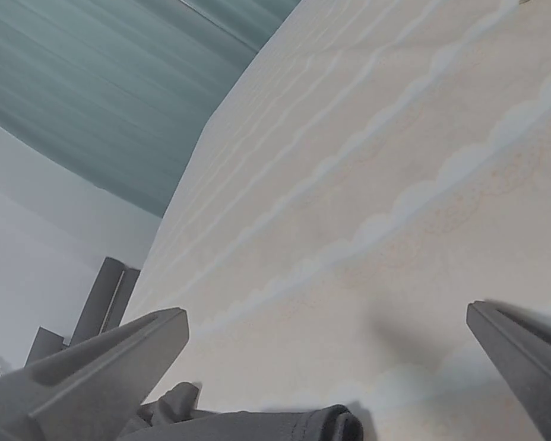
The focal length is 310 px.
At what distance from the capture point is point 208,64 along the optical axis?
1.500 metres

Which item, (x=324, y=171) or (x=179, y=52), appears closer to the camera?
(x=324, y=171)

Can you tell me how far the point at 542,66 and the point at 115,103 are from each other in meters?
2.093

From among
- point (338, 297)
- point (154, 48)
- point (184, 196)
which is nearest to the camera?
point (338, 297)

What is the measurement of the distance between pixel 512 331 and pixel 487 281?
1.15 inches

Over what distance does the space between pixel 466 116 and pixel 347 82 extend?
0.505 feet

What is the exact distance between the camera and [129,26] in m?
1.351

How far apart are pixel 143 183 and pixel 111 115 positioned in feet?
1.951

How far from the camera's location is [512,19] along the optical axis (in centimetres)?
10.9

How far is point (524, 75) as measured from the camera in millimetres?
97

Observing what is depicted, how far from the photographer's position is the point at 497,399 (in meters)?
0.073

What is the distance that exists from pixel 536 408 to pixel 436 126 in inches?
5.08

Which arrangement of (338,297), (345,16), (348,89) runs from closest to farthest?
(338,297) < (348,89) < (345,16)

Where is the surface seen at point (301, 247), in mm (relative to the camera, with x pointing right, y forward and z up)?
(17, 204, -18)

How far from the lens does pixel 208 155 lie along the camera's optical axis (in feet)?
2.551

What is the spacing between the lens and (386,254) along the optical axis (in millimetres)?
138

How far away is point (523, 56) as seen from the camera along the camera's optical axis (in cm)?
9.9

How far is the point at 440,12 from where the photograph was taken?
16.6 centimetres

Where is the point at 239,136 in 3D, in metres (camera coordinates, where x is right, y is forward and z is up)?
(-0.067, 0.542, 0.148)

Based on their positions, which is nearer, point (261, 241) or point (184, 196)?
point (261, 241)

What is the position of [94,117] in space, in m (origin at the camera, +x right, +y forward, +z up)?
(-1.218, 1.827, 0.626)

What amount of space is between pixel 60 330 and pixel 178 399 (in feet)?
7.262

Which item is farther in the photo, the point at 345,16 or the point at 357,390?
the point at 345,16
